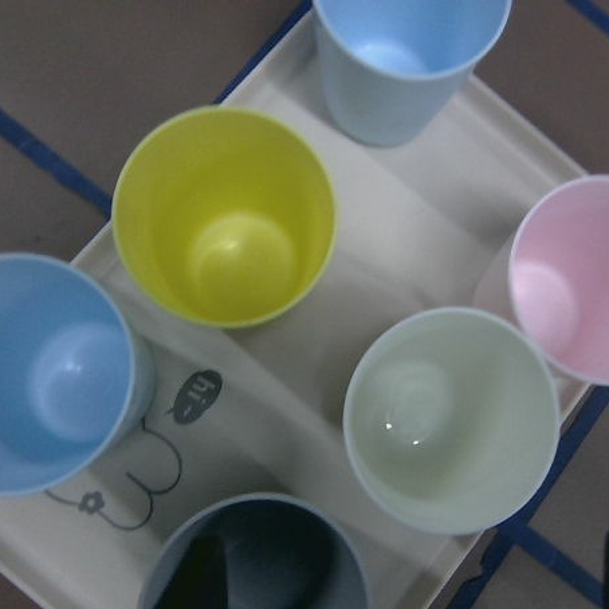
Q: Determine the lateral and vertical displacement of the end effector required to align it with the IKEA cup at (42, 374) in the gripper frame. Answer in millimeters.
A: left 153, then up 23
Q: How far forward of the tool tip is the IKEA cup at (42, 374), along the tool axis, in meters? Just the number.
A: 0.115
